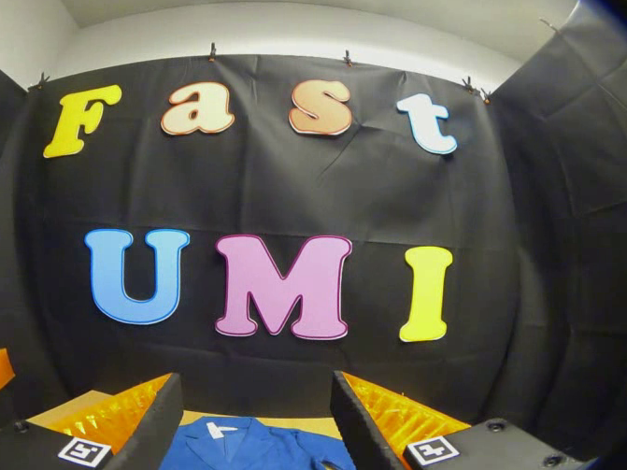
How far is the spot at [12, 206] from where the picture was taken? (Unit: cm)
about 61.1 centimeters
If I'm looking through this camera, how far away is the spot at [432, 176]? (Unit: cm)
about 87.5 centimeters
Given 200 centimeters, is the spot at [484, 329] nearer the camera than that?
yes
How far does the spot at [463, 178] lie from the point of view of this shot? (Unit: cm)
about 89.1 centimeters
